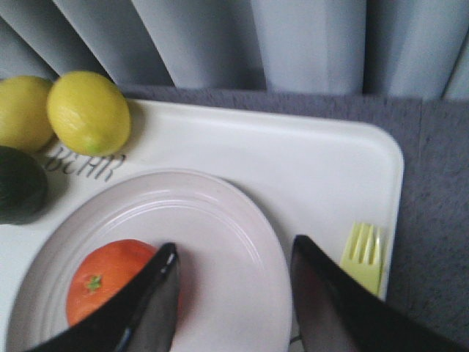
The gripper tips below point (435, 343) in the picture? no
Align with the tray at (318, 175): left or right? right
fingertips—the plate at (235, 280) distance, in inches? 5.4
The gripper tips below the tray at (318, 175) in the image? yes
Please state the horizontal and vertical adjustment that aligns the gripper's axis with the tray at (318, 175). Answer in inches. 2.5 right, then 1.2 down
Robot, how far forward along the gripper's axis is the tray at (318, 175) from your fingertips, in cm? 15.3
